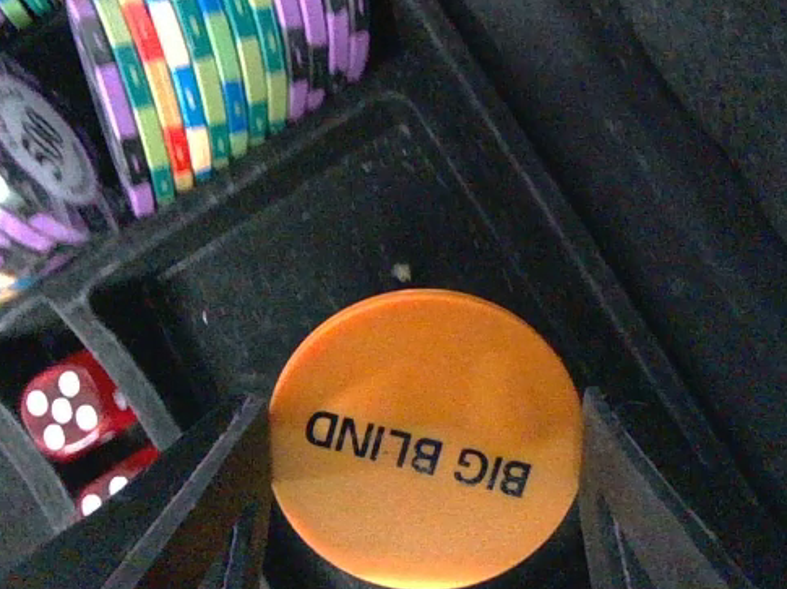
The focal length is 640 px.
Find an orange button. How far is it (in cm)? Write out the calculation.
Location: (425, 411)
Endpoints: (273, 440), (580, 440)
Size in the image = 580 − 273 = 307 px
Physical size ≈ 4.5 cm
Distance from the camera = focal length × physical size ÷ size in the image = 640 × 4.5 ÷ 307 = 9.4 cm
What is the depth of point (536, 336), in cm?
9.2
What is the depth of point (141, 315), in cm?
12.3
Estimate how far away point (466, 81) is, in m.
0.099
